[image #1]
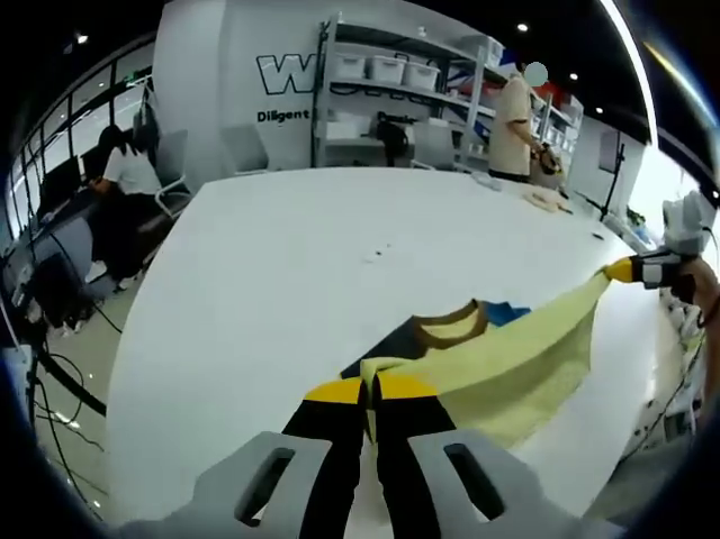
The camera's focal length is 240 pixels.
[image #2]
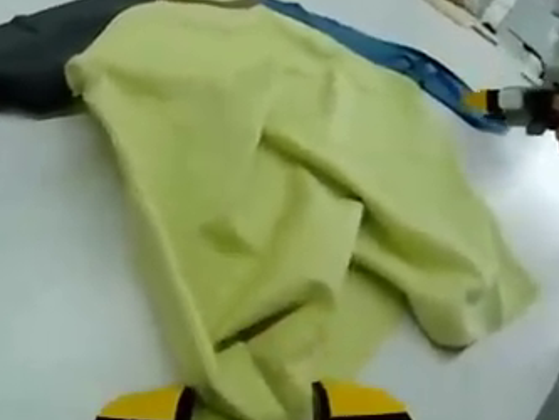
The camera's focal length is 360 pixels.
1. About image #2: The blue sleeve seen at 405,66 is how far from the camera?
402 millimeters
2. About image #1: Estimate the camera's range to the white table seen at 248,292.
337 millimeters
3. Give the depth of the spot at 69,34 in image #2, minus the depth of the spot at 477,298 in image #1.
-163 millimeters
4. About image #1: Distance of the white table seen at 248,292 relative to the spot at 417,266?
295 millimeters
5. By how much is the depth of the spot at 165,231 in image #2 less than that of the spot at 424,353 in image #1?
133 millimeters
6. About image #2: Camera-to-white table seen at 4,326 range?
102 millimeters
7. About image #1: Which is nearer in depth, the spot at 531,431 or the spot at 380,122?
the spot at 531,431
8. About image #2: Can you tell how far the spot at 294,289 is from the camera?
153 millimeters
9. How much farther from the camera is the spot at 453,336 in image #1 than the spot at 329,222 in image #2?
119 millimeters
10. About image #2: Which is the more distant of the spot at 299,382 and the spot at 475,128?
the spot at 475,128
